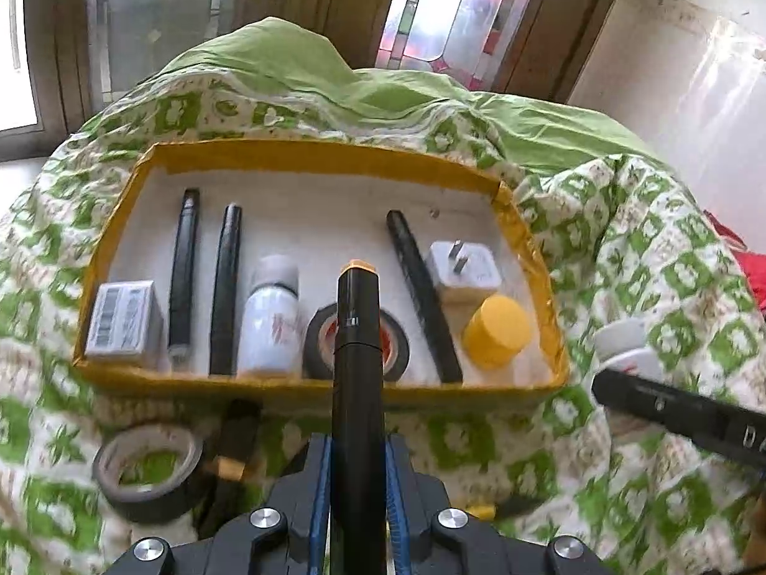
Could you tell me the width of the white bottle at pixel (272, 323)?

3.0 cm

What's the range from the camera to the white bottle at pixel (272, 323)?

19.5 cm

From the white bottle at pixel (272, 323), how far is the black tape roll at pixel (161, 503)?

10.5 cm

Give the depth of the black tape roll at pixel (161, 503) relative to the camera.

13.7 cm

